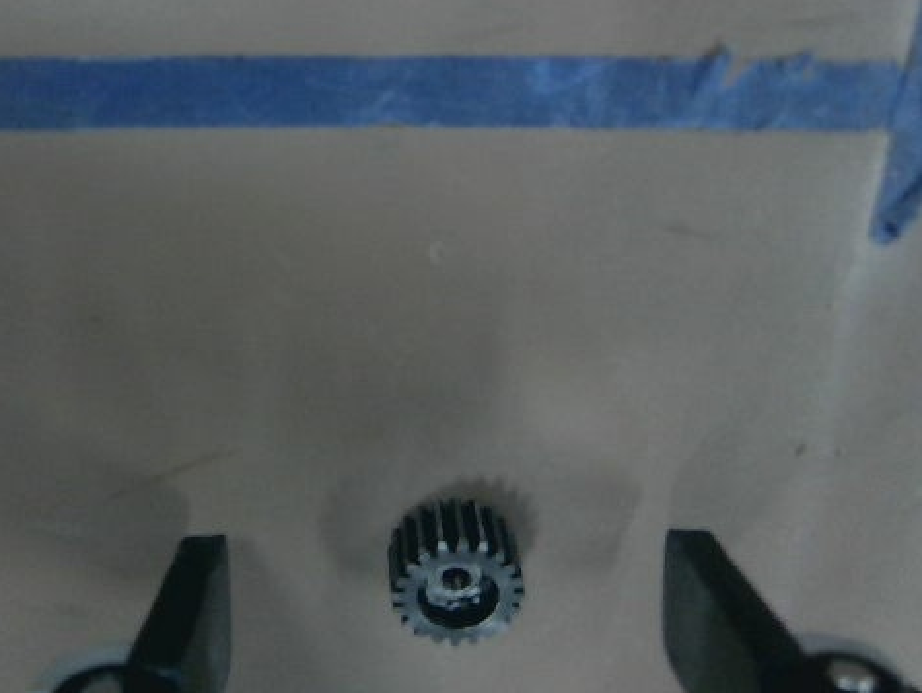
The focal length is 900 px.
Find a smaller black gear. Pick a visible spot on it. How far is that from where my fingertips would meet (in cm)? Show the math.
Where the fingertips would meet: pixel (442, 568), depth ≈ 16.0 cm
Smaller black gear: pixel (456, 573), depth ≈ 15.0 cm
Forward = object depth - fingertip depth = 15.0 - 16.0 = -1.0 cm
Right of the fingertips ≈ 0.1 cm
Down from the fingertips ≈ -0.3 cm
Total distance = √(forward² + right² + down²) = √((-1.0)² + 0.1² + (-0.3)²) = 1.0 cm
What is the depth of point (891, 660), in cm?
16.6
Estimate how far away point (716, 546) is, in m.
0.141
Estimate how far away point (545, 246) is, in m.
0.134
